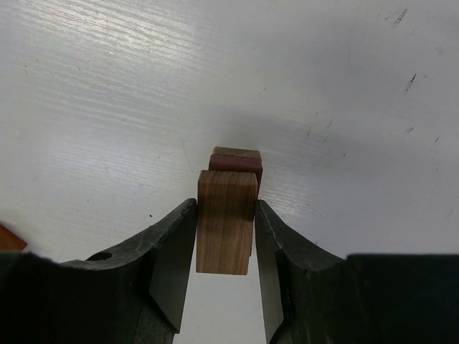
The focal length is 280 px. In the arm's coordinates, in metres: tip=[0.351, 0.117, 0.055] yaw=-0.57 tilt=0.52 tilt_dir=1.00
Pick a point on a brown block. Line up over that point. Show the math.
Brown block: pixel (226, 193)
Going straight down, the gripper lands at: (224, 206)
Gap right in the image ≈ 0.002 m
Gap up in the image ≈ 0.011 m
Image right, in the arm's axes = (cos(yaw), sin(yaw)) = (cos(-0.57), sin(-0.57)) = (0.842, -0.540)
Image up, in the arm's axes = (-sin(yaw), cos(yaw)) = (0.540, 0.842)
Move = gap right × image right + gap up × image up = 0.002 × (0.842, -0.540) + 0.011 × (0.540, 0.842) = (0.008, 0.008) m
Goal = tip + move = (0.351, 0.117) + (0.008, 0.008) = (0.359, 0.125) m
Length of the move = √(0.008² + 0.008²) = 0.011 m
Already lined up (within 0.02 m)? 0.011 < 0.02, so yes
